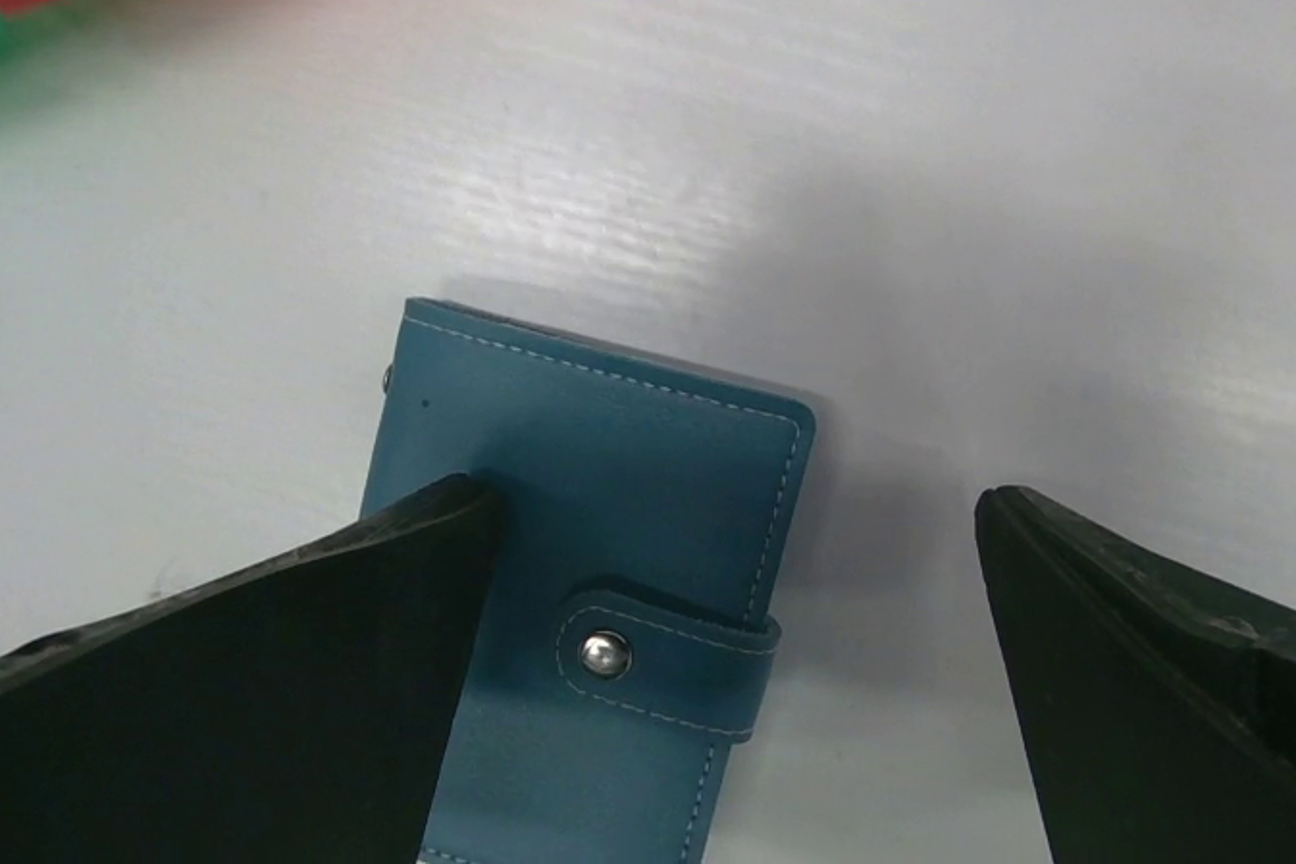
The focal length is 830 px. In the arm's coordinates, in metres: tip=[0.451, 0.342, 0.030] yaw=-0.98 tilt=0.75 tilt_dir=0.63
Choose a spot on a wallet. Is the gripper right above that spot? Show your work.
Wallet: pixel (640, 458)
Where the gripper would land: (736, 500)
Offset right in the picture ≈ -0.016 m
Offset up in the picture ≈ 0.008 m
Picture right, in the arm's axes = (cos(yaw), sin(yaw)) = (cos(-0.98), sin(-0.98)) = (0.557, -0.830)
Picture up, in the arm's axes = (-sin(yaw), cos(yaw)) = (0.830, 0.557)
Move = offset right × picture right + offset up × picture up = -0.016 × (0.557, -0.830) + 0.008 × (0.830, 0.557) = (-0.002, 0.018) m
Target = tip + move = (0.451, 0.342) + (-0.002, 0.018) = (0.449, 0.360) m
Distance to move = √((-0.002)² + 0.018²) = 0.018 m
Lined up (within 0.02 m)? 0.018 < 0.02, so yes
